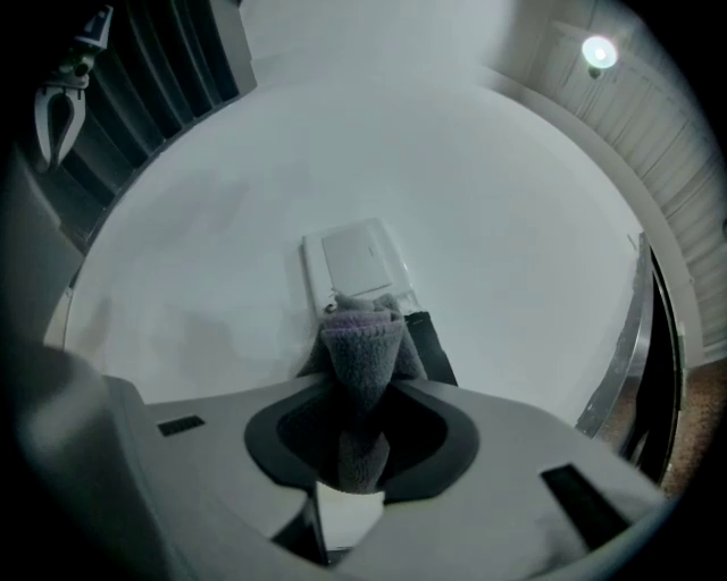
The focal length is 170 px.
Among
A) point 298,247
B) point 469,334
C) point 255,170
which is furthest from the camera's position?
point 255,170

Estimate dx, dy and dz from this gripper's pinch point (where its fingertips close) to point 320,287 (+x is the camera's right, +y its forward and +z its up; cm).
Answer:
(-2.8, 2.8, 5.0)

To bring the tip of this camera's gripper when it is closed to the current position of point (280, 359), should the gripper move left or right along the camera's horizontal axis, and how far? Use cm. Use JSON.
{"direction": "left", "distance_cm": 5.9}

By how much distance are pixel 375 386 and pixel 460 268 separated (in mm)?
126

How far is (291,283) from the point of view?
14.2 cm

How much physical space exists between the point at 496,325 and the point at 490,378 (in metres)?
0.046

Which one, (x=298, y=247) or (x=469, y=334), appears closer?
(x=469, y=334)

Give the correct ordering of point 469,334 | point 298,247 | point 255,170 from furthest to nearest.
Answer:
point 255,170 > point 298,247 > point 469,334

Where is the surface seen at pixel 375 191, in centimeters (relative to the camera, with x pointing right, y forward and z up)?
(1.3, 18.2, 10.6)

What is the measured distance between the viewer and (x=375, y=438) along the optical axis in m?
0.087

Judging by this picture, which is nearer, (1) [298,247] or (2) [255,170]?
(1) [298,247]

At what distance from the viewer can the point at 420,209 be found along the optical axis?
172 millimetres

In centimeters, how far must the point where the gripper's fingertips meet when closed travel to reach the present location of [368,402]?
2.9

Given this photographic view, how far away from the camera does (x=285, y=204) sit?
0.177 metres

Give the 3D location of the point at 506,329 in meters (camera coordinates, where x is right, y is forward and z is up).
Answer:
(0.127, 0.124, -0.042)

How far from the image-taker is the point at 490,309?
0.430 ft

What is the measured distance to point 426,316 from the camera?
123 mm

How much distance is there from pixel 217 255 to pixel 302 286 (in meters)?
0.116

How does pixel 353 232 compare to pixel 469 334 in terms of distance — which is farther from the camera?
pixel 353 232

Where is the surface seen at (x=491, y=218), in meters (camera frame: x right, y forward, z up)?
(0.154, 0.171, 0.079)

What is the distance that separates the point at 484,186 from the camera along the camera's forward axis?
194 mm

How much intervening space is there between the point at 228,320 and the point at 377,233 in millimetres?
159

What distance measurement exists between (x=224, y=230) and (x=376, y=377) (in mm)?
224

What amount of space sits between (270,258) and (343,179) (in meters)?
0.128

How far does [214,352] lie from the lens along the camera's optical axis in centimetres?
11.7

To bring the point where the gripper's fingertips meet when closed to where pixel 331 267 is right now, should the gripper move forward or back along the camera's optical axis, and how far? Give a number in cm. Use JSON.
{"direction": "forward", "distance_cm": 3.4}

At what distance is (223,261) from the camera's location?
15.1 centimetres
